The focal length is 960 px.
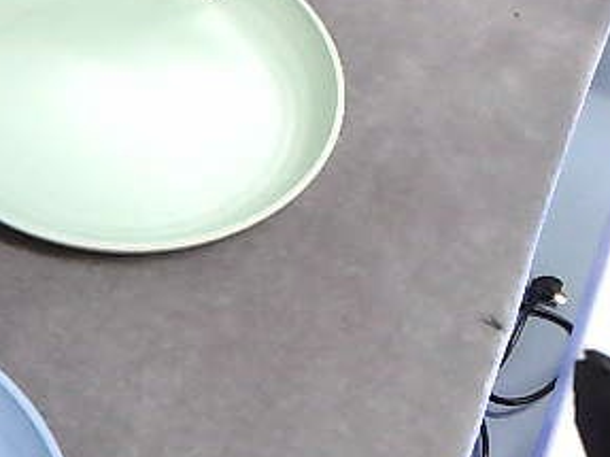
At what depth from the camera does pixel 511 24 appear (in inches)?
21.00

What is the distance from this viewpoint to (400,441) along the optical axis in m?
0.375

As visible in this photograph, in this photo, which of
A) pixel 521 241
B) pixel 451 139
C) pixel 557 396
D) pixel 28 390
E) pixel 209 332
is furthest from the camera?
pixel 451 139

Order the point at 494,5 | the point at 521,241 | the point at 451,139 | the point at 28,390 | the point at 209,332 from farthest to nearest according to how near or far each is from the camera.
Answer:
the point at 494,5
the point at 451,139
the point at 521,241
the point at 209,332
the point at 28,390

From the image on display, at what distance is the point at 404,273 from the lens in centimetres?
42.1

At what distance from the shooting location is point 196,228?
409 millimetres

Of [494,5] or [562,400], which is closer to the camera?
[562,400]

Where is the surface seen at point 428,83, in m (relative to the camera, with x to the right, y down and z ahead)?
(0.063, -0.074, 0.494)

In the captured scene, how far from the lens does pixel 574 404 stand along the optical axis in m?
0.138

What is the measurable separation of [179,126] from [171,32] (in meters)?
0.061

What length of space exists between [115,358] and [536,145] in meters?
0.236

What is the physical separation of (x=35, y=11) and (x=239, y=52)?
10.2 cm

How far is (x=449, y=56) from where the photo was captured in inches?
20.03

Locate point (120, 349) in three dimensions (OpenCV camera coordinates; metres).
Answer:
(-0.072, 0.047, 0.373)

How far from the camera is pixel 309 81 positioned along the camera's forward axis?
47.6 centimetres

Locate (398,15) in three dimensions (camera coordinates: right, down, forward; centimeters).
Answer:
(5.0, -11.5, 52.0)

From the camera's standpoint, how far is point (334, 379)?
0.385 metres

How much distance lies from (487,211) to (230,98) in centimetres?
13.2

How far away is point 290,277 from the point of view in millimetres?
408

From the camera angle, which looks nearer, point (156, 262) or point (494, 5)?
point (156, 262)

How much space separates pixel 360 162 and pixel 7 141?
16.1 cm

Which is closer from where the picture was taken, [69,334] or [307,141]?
[69,334]

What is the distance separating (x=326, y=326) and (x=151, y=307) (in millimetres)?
72
